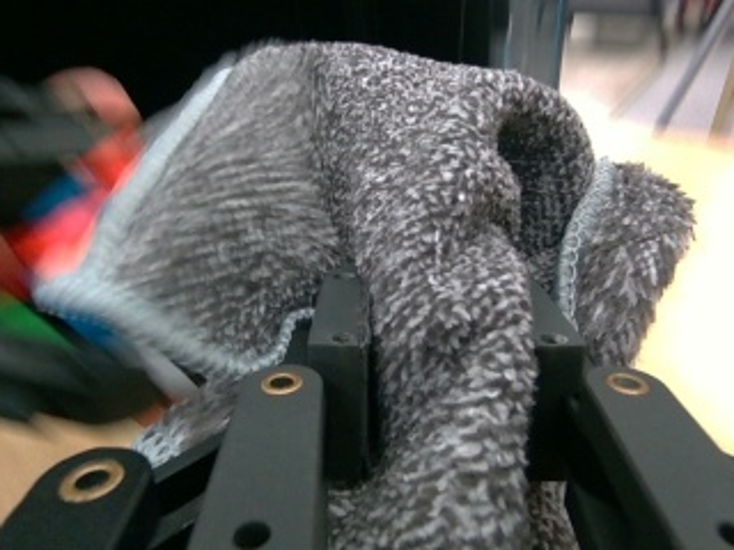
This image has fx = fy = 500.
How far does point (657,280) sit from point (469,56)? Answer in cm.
144.5cm
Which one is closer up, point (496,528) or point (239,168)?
point (496,528)
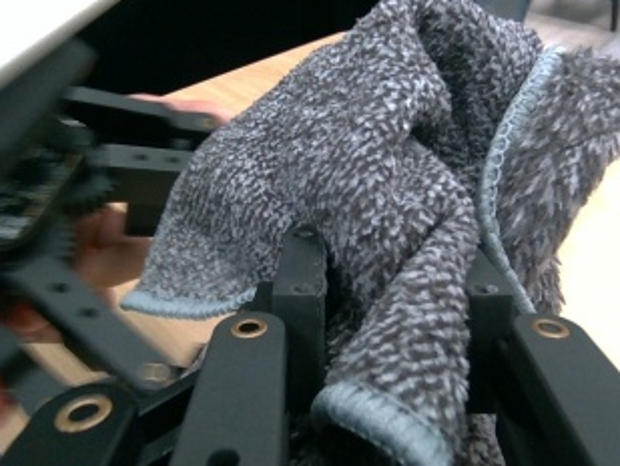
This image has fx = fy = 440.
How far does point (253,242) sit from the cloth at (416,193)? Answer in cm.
3.8cm
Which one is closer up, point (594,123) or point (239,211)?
point (594,123)
